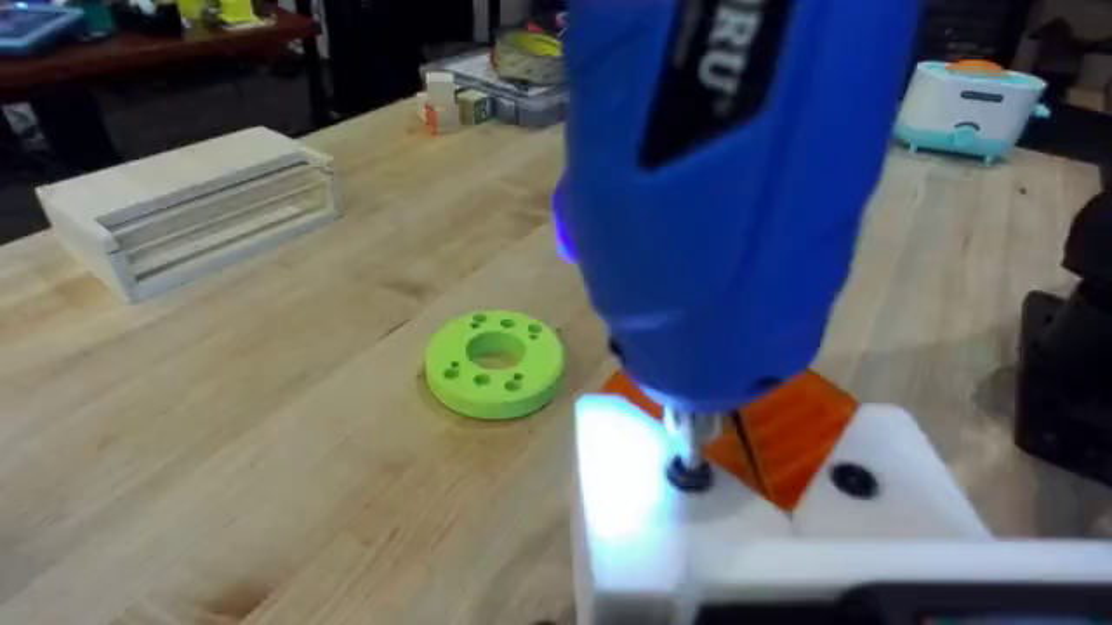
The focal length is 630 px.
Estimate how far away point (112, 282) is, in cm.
44.7
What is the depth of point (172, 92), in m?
3.139
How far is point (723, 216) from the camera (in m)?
0.078
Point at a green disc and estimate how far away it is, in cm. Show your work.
Pixel: (496, 349)
Endpoints: (424, 365), (563, 365)
Apparent size = 563 - 424 = 139 px
True size ≈ 8.6 cm
Depth = focal length × true size / apparent size = 630 × 8.6 / 139 = 39.0 cm
